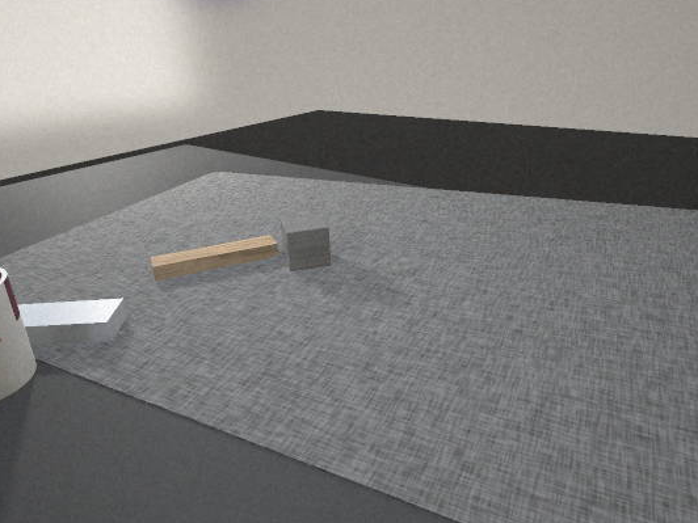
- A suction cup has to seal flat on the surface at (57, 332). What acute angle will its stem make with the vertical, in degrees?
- About 89 deg
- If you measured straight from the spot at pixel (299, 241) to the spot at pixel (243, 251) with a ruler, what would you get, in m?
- About 0.058 m
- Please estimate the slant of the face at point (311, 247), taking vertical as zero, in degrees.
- About 0 deg
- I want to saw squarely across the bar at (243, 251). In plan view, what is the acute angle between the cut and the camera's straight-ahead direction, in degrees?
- About 23 deg
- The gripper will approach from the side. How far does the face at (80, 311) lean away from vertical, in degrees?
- About 90 deg
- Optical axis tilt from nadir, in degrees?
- About 66 deg
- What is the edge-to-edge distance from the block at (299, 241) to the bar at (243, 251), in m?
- About 0.005 m
